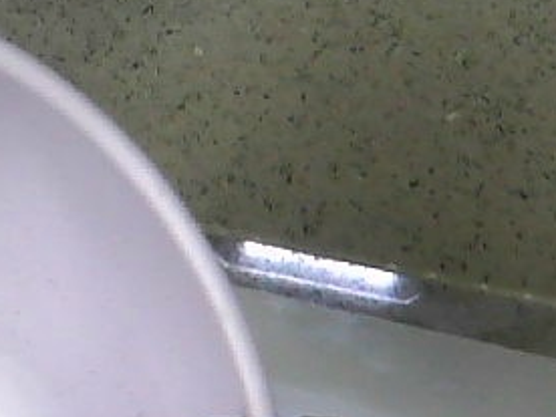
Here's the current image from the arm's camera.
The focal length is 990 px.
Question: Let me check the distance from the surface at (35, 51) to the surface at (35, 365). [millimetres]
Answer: 224 mm

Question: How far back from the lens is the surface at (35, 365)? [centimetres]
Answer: 15.4 cm

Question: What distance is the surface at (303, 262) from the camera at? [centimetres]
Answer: 31.1 cm

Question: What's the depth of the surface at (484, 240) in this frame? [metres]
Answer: 0.297 m

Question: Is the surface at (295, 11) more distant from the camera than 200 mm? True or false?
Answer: true

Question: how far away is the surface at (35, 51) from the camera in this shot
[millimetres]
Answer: 357 mm

